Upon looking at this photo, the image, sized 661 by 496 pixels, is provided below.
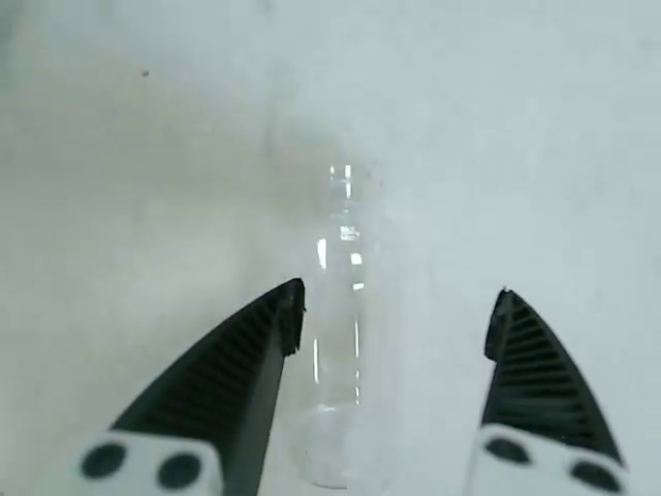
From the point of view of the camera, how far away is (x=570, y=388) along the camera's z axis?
0.09 metres

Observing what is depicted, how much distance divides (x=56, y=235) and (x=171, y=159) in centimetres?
4.7

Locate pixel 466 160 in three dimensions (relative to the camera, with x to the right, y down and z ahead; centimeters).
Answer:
(4.2, -2.9, 15.5)

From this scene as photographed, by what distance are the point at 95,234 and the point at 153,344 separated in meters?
0.04

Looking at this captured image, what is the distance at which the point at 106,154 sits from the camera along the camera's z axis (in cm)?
14.7

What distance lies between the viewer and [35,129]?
0.468ft

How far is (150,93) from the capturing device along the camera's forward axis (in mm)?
142

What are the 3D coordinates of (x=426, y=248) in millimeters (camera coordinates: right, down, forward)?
(31, 0, 164)

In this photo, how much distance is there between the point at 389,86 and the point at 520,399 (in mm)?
98

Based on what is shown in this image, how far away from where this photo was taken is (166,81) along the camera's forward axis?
0.461ft

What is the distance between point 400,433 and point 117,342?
11.4cm

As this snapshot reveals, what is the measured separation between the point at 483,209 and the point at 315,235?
5.9 cm

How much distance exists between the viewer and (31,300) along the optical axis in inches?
6.35

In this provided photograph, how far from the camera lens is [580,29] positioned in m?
0.14

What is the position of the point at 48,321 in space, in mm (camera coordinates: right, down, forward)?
(-103, 26, 165)

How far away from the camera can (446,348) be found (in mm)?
178

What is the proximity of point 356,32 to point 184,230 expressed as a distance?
0.08 meters

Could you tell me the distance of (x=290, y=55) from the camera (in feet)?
0.46
